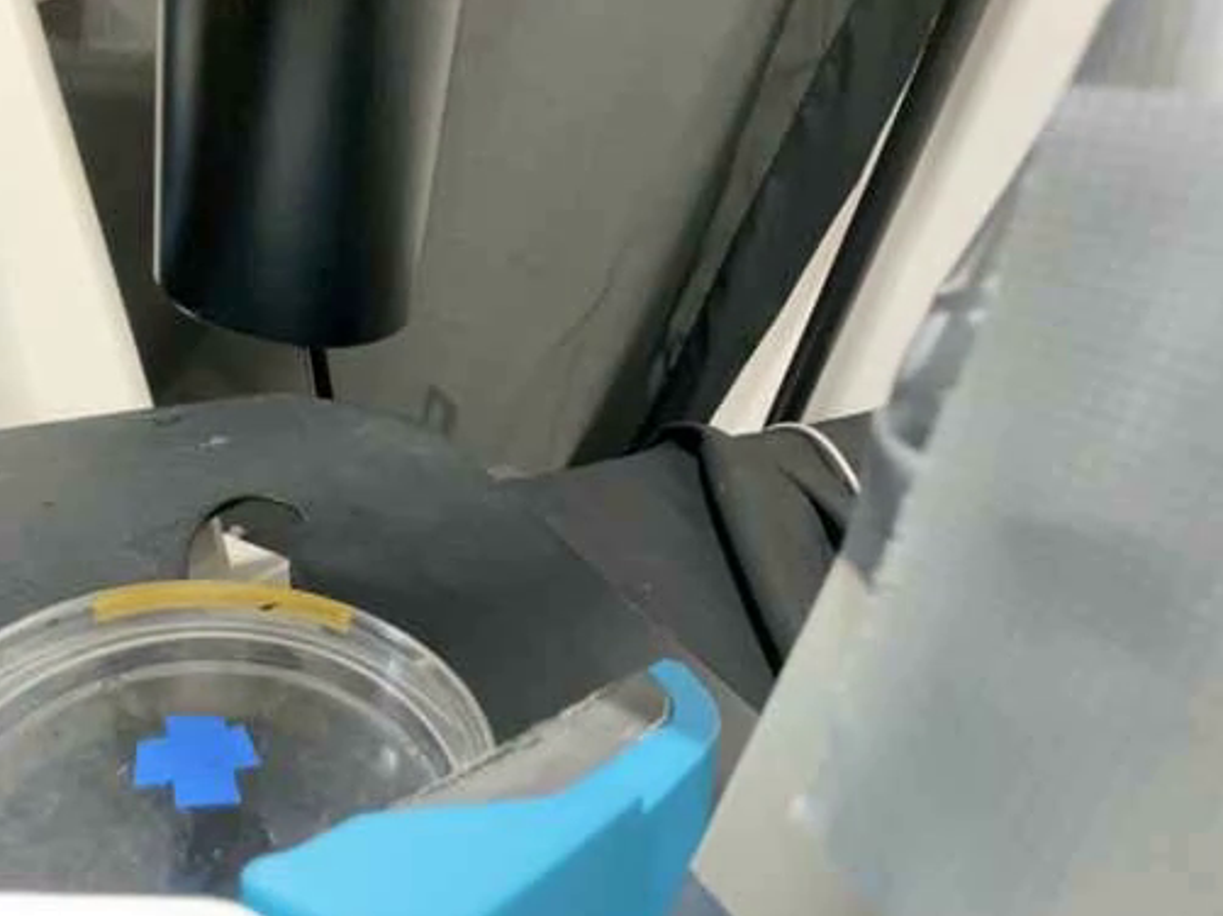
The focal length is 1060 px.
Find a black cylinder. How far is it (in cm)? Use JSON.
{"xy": [300, 84], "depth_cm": 16.2}
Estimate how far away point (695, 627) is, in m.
0.678
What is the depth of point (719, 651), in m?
0.665
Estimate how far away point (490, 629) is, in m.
0.262
